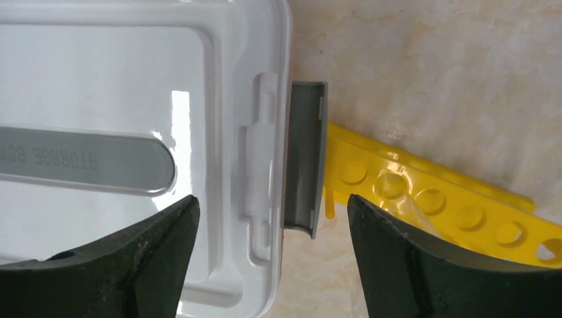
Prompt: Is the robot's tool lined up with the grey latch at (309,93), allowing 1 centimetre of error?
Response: Nope

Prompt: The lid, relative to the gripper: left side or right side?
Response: Left

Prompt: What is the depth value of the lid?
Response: 15.6 centimetres

